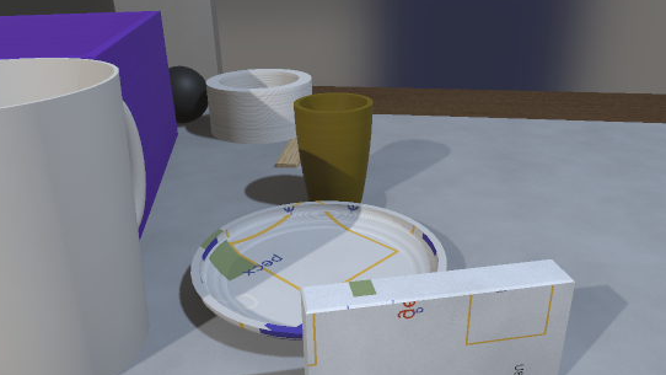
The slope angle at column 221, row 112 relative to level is 90°.
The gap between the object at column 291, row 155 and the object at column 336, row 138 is 0.05 m.
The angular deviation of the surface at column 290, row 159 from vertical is 88°.
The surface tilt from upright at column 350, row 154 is 5°.
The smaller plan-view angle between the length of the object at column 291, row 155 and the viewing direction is 7°.
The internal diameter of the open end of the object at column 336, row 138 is 0.04 m.
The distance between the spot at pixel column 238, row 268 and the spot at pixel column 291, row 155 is 0.18 m.
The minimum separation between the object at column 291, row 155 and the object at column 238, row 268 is 0.10 m.
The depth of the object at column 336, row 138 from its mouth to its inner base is 0.06 m.
